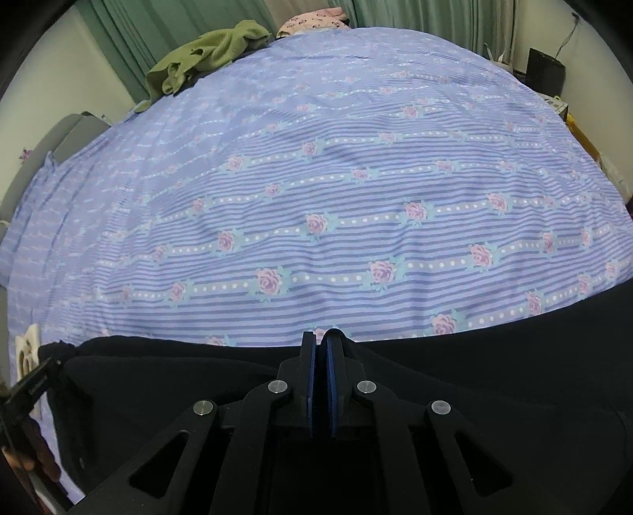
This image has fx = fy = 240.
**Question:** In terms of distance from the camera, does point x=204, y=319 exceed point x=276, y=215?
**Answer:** No

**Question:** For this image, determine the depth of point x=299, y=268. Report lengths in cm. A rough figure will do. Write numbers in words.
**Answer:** Eighteen centimetres

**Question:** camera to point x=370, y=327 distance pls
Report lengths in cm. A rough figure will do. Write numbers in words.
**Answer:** Fifteen centimetres

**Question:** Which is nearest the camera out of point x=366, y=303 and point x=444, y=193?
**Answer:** Point x=366, y=303

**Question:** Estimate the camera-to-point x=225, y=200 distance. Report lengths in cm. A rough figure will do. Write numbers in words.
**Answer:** Twenty-three centimetres

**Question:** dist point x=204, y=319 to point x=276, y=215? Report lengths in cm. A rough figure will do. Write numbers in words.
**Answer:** Eleven centimetres

